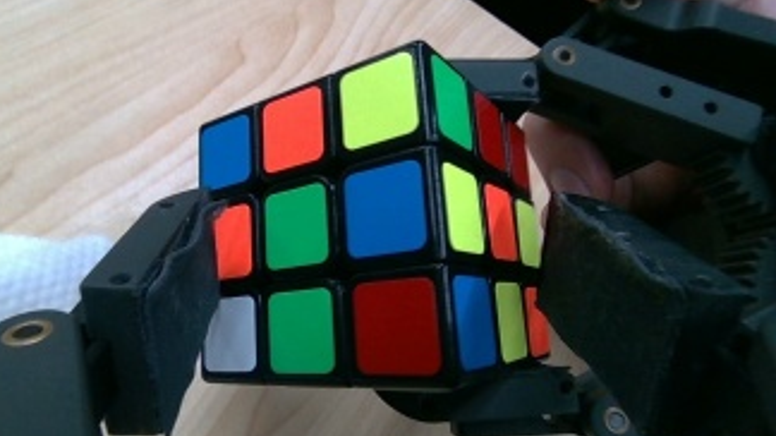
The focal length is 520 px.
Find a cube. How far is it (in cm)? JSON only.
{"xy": [365, 171], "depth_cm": 10.6}
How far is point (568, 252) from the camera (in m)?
0.087
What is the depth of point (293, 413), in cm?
17.8
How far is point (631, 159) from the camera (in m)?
0.137
